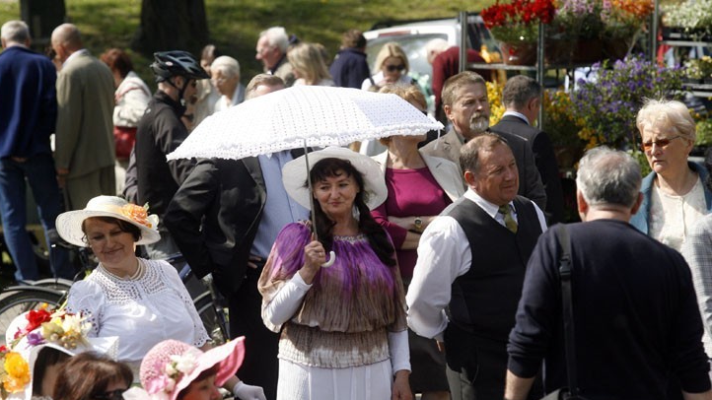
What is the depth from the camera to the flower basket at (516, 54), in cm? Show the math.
Edges: (501, 52), (536, 52)
Real size parallel to the image plane ≈ 29.0 cm
Size in pixels = 536 - 501 = 35 px
Focal length ≈ 2440 px
Depth = focal length × real size / size in pixels = 2440 × 29.0 / 35 = 2021.7 cm
